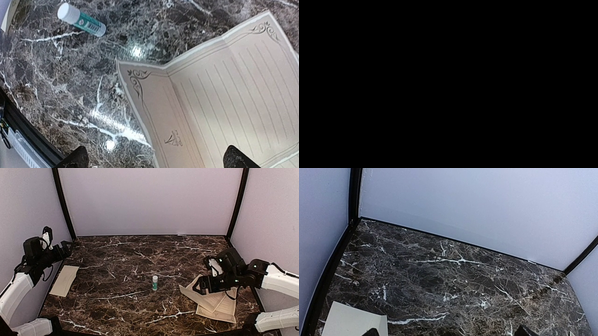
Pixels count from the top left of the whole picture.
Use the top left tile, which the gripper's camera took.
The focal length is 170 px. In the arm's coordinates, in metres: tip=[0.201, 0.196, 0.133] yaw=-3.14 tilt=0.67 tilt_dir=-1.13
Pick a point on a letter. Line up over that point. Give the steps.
Letter: pixel (236, 94)
Going straight down, the gripper lands at: (185, 126)
Offset right in the picture ≈ 0.062 m
Offset up in the picture ≈ 0.036 m
Picture right, in the arm's axes = (cos(yaw), sin(yaw)) = (cos(-3.14), sin(-3.14)) = (-1.000, -0.002)
Picture up, in the arm's axes = (-sin(yaw), cos(yaw)) = (0.002, -1.000)
Move = offset right · picture right + offset up · picture up = 0.062 · (-1.000, -0.002) + 0.036 · (0.002, -1.000) = (-0.062, -0.036) m
Target = tip + move = (0.201, 0.196) + (-0.062, -0.036) = (0.139, 0.160) m
Distance to move = √((-0.062)² + (-0.036)²) = 0.072 m
Lined up to begin with (within 0.02 m)? 0.072 ≥ 0.02, so no
